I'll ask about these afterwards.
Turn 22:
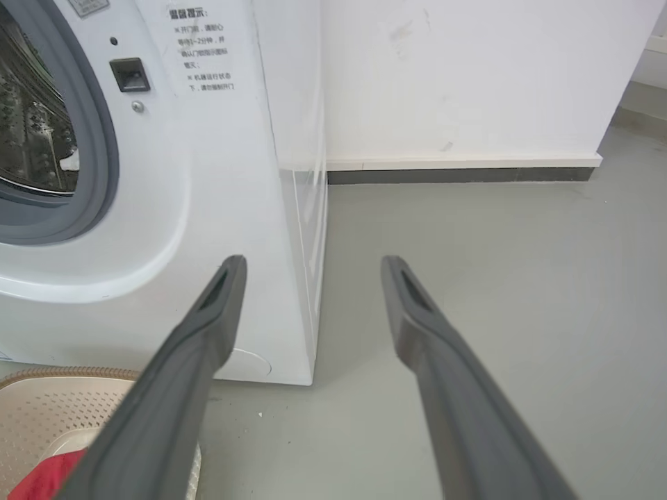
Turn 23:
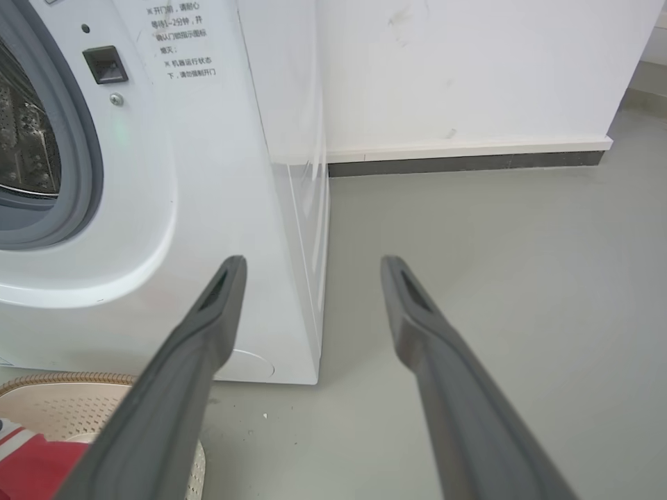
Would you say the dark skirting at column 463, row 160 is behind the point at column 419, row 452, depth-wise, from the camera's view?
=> Yes
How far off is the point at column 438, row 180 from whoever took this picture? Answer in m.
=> 0.887 metres
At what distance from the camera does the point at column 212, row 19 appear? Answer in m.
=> 0.175 metres
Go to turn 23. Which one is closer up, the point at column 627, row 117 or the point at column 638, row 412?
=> The point at column 638, row 412
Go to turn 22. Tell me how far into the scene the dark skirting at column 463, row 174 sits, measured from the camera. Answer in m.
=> 0.910 metres
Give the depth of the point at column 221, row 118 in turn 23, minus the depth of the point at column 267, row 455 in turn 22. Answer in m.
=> -0.265 metres
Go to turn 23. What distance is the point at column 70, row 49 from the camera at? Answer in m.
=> 0.201 metres
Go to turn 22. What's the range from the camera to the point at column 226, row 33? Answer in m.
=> 0.192 metres
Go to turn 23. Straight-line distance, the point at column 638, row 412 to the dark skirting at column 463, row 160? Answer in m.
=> 0.604 metres
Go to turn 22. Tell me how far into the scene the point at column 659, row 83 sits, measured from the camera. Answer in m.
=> 1.108 metres
